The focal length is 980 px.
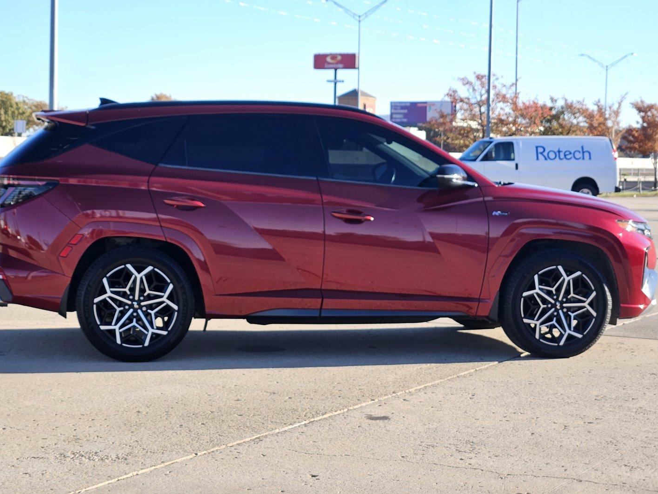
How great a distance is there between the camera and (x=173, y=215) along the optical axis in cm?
659

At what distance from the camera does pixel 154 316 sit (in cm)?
663

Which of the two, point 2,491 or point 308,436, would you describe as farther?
point 308,436

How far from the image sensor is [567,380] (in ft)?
20.9

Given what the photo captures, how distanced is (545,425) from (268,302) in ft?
7.37

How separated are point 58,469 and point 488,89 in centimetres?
3430

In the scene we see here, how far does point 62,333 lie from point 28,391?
7.04 ft

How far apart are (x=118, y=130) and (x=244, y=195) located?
1.02 metres

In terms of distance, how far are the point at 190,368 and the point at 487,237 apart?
2.27 m

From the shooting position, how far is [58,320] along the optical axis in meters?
8.64

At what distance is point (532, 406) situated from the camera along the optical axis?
564cm

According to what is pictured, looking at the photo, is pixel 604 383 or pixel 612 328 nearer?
pixel 604 383

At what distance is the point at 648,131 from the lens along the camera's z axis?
2879 inches

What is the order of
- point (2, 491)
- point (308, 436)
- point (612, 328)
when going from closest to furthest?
point (2, 491), point (308, 436), point (612, 328)

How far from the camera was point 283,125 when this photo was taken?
6956 millimetres

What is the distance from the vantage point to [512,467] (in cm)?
451

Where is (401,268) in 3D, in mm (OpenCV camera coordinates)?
(508, 150, 6825)

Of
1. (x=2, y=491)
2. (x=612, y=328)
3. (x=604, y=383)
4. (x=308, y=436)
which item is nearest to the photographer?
(x=2, y=491)

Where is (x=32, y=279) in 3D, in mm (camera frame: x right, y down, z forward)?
(-1996, 217, 6553)

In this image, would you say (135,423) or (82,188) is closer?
(135,423)

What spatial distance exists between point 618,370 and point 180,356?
3072 millimetres

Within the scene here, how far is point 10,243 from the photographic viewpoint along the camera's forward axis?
6.59m

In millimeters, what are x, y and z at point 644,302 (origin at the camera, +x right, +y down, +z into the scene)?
(2342, 409, 7288)
